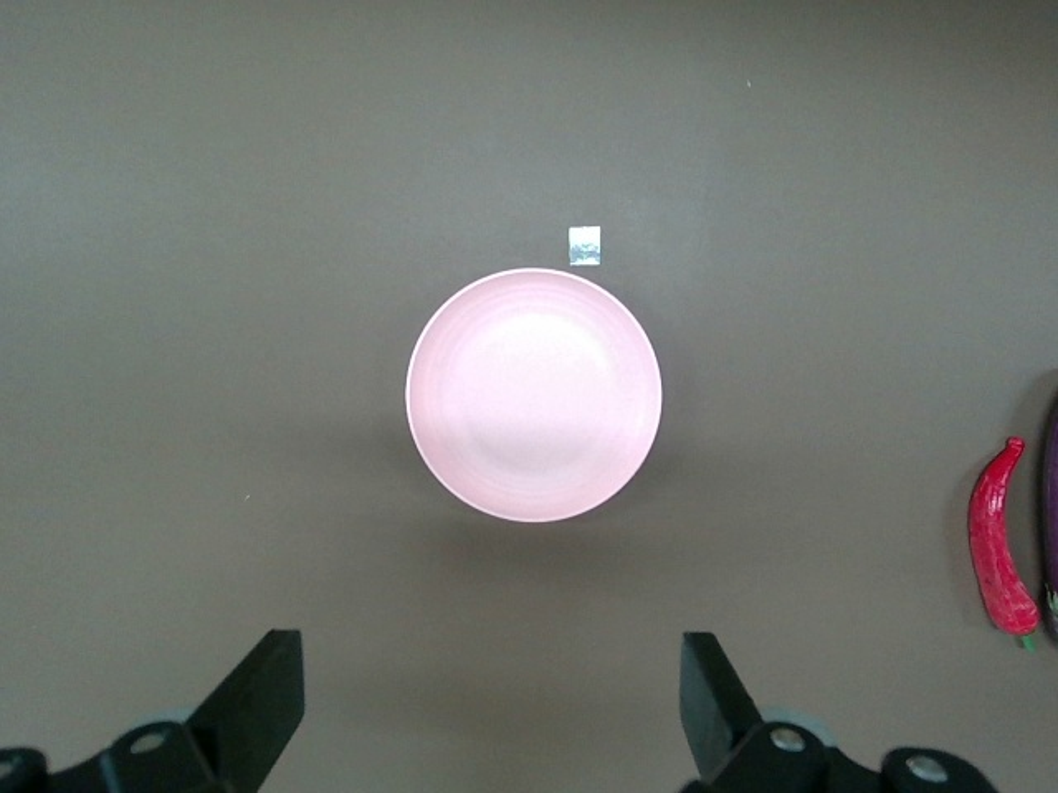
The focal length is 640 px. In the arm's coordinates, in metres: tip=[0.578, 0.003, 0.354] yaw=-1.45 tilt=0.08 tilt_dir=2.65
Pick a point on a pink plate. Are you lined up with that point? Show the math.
Pink plate: at (534, 392)
Going straight down, the gripper lands at: (540, 414)
Error right in the image ≈ -0.004 m
Error up in the image ≈ 0.018 m
Image right, in the arm's axes = (cos(yaw), sin(yaw)) = (cos(-1.45), sin(-1.45)) = (0.121, -0.993)
Image up, in the arm's axes = (-sin(yaw), cos(yaw)) = (0.993, 0.121)
Move = error right × image right + error up × image up = -0.004 × (0.121, -0.993) + 0.018 × (0.993, 0.121) = (0.017, 0.006) m
New position = tip + move = (0.578, 0.003) + (0.017, 0.006) = (0.595, 0.009) m
Distance to move = √(0.017² + 0.006²) = 0.018 m
Lined up (within 0.02 m)? 0.018 < 0.02, so yes
